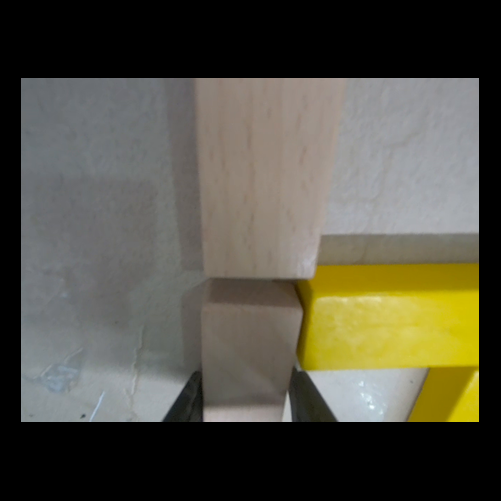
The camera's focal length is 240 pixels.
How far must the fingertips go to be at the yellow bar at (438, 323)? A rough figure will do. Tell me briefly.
Something like 0.07 m.
